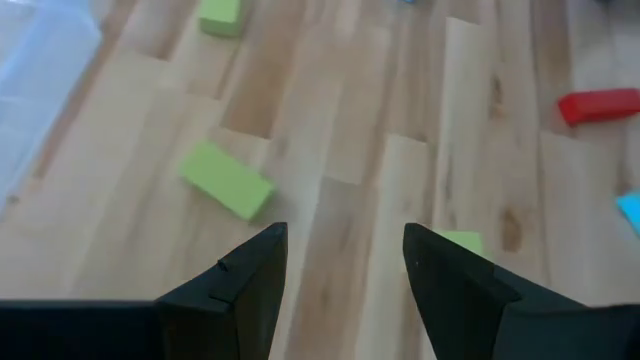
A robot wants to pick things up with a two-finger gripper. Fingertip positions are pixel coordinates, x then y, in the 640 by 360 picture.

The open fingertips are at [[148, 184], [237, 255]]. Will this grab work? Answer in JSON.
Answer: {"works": false, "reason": "misses"}

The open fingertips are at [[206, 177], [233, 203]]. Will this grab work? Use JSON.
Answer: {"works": false, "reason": "too_narrow"}

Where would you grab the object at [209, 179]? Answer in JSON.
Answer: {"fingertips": [[202, 212], [250, 155]]}

